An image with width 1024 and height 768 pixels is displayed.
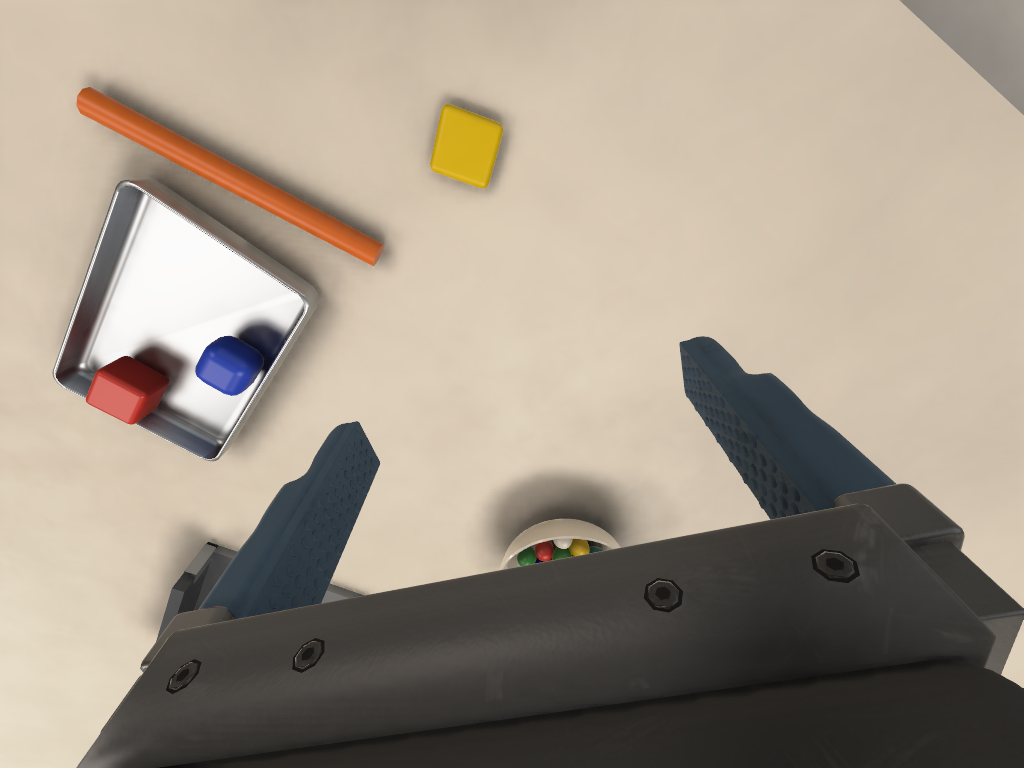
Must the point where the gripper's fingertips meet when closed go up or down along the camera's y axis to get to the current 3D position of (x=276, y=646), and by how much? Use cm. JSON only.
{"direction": "down", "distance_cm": 3.1}

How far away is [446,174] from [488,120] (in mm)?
37

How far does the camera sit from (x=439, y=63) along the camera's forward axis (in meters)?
0.243

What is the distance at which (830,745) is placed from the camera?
40mm

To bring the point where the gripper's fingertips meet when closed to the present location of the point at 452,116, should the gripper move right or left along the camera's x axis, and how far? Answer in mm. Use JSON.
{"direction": "left", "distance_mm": 35}

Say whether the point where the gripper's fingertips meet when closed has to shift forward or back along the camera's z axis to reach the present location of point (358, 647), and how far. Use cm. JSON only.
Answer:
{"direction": "back", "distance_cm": 9.2}

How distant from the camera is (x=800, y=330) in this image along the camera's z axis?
315 mm

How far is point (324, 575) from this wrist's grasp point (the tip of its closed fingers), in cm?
7.6

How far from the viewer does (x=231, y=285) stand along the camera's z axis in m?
0.300

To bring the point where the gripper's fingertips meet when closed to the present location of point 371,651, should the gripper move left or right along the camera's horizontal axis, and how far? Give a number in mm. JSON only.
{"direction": "left", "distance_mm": 22}

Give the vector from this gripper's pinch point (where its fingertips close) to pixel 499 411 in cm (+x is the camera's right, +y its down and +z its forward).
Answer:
(-1.2, 1.4, 19.4)

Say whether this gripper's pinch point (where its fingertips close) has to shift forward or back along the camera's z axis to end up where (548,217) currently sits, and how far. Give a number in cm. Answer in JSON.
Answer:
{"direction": "forward", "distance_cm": 12.6}

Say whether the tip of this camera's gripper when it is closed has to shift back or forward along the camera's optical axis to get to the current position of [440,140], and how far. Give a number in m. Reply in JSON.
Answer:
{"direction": "forward", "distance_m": 0.098}

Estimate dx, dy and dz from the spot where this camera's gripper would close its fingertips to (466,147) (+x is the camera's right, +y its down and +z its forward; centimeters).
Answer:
(-2.8, -14.2, 9.9)

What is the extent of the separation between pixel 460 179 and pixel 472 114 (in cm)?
3.4

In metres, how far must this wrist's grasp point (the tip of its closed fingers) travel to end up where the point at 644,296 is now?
0.187

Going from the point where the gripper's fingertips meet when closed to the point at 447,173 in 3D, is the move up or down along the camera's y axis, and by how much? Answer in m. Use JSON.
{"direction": "up", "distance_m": 0.131}

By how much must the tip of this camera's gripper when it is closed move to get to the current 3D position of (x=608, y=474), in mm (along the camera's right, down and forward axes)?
(79, 69, 223)

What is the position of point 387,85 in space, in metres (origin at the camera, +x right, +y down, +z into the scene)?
(-0.069, -0.166, 0.248)

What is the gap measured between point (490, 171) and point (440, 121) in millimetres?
37
